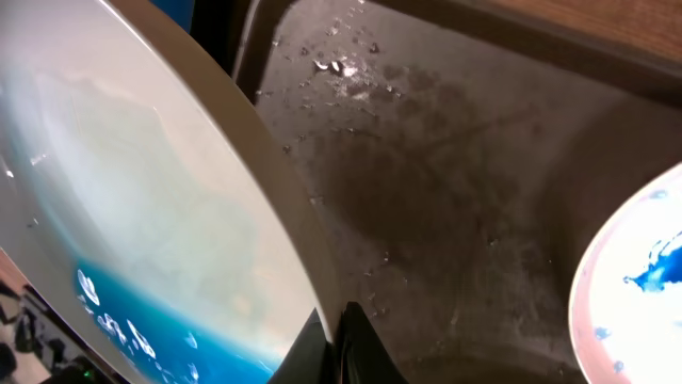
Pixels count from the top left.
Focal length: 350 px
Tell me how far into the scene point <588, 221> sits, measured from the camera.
About 7.1 inches from the camera.
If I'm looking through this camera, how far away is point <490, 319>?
Looks like 8.2 inches.
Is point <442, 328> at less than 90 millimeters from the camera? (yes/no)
no
